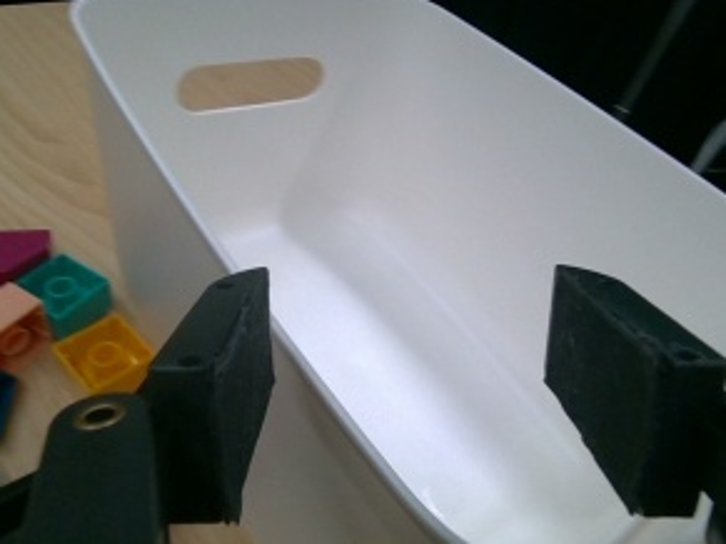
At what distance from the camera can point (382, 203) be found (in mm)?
357

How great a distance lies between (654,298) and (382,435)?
14.3cm

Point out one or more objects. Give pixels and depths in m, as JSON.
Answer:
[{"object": "white bin", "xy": [437, 218], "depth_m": 0.335}]

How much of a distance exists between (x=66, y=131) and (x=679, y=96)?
2.044 m

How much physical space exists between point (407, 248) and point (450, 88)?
103 millimetres

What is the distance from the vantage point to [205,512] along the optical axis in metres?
0.070

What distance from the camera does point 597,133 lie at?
0.812ft

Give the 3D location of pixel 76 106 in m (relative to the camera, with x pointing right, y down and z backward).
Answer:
(-0.215, -0.125, -0.405)

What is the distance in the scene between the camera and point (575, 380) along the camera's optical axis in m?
0.089

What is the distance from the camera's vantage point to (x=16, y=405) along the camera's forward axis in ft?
0.790

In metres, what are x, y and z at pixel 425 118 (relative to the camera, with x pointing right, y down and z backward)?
(0.037, -0.090, -0.318)

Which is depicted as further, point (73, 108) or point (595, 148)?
point (73, 108)

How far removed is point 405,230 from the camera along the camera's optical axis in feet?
1.159

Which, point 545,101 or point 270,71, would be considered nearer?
point 545,101

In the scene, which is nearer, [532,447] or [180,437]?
[180,437]

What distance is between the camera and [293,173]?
33.9 cm

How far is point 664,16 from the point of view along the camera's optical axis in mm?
1905

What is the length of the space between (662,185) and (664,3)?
2.092 m
